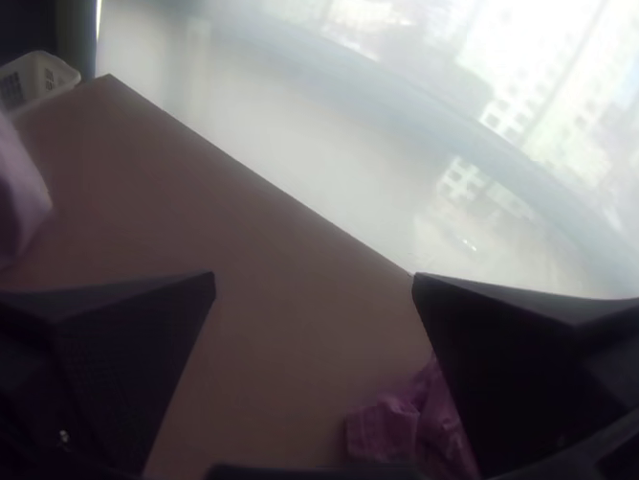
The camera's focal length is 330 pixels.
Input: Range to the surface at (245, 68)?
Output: 25.1 in
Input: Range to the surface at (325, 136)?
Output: 25.9 in
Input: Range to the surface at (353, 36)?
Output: 20.0 in
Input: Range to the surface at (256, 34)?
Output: 22.7 in
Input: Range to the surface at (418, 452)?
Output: 11.7 in
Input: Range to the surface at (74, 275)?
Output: 14.0 in
